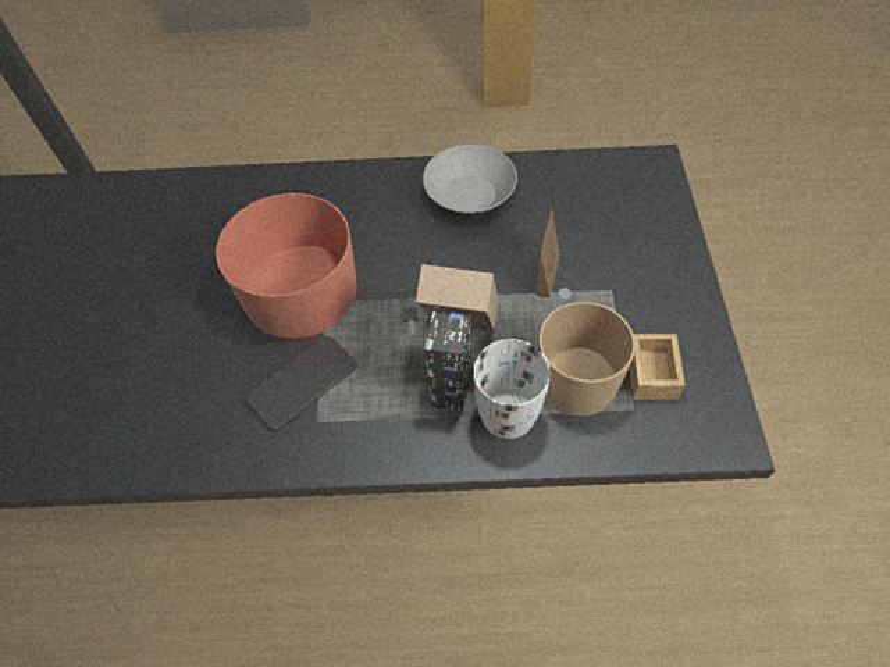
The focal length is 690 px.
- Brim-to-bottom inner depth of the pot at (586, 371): 4 in
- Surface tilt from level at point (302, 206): 87 degrees
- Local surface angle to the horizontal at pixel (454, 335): 0 degrees
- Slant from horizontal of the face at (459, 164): 47 degrees
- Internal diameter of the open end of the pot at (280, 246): 7 in
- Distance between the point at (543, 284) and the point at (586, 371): 6 in
